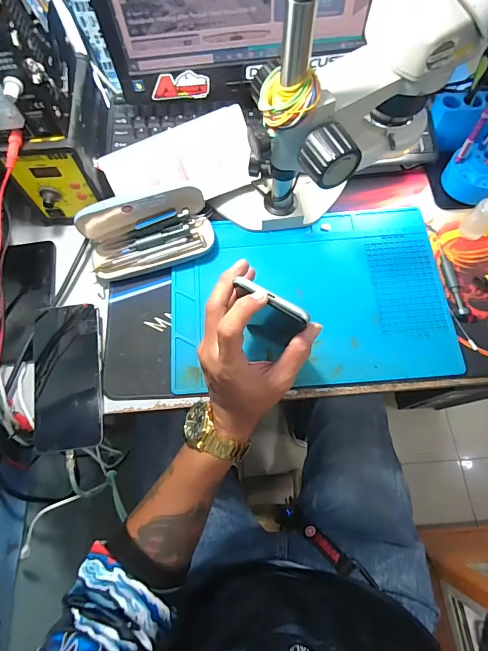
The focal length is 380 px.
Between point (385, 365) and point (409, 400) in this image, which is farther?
point (409, 400)

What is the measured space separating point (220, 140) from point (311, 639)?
1.719ft

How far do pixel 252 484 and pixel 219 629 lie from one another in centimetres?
72.7

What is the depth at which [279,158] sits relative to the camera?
0.40 metres

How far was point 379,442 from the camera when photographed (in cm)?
57.8

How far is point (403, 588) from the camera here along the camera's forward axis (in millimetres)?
501

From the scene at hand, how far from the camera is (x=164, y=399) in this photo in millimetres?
445

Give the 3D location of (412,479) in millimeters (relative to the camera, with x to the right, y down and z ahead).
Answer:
(469, 425, 1087)

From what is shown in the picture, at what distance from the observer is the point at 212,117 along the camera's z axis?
44.8cm

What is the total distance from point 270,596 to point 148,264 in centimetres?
40.8

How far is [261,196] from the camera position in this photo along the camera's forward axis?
0.50 m

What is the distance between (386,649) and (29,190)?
24.07 inches

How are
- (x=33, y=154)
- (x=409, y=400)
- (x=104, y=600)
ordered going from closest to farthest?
(x=104, y=600) → (x=33, y=154) → (x=409, y=400)

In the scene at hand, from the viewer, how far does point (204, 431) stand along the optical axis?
369mm

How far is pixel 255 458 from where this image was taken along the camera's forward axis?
1.10 m

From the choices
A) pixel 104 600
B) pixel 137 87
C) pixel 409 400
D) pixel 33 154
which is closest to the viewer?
pixel 104 600

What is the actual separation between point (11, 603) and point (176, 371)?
14.02 inches

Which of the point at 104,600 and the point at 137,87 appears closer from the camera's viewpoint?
the point at 104,600

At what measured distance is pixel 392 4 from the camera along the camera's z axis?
0.34m

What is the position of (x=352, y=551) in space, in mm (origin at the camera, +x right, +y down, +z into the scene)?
(143, 296, 518)

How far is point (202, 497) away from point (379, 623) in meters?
0.22

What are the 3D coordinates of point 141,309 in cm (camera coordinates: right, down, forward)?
(-13.2, -2.2, 48.2)

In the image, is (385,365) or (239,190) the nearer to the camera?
(385,365)
